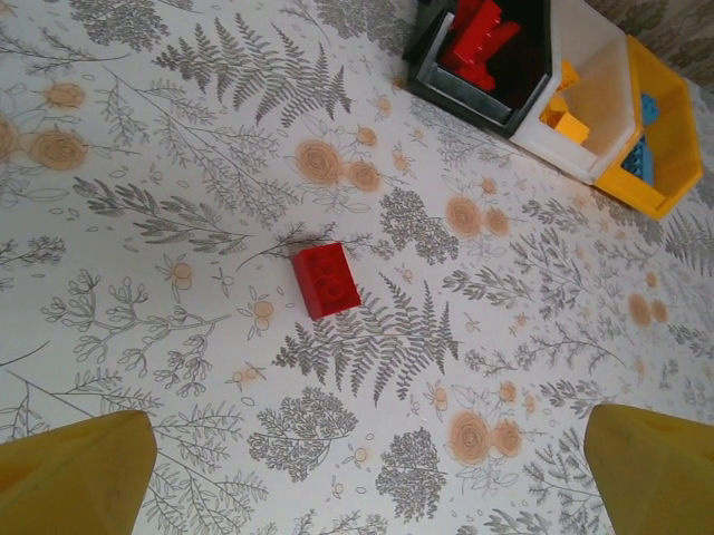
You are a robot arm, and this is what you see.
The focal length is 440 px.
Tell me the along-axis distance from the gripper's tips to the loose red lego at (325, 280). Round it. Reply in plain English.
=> The forward distance from the fingertips along the gripper's pointing direction to the loose red lego at (325, 280) is 8 inches.
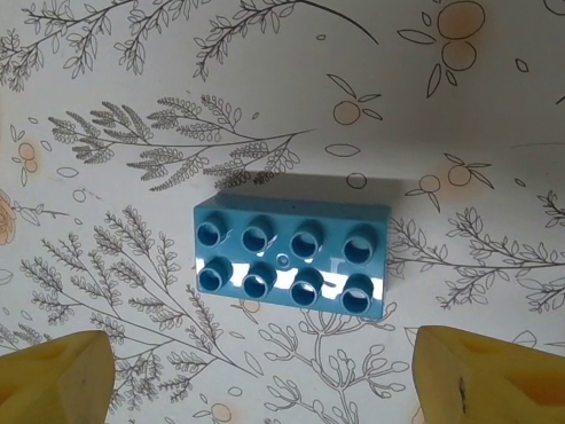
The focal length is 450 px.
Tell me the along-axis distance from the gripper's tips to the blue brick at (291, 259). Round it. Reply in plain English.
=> The forward distance from the fingertips along the gripper's pointing direction to the blue brick at (291, 259) is 2 inches.
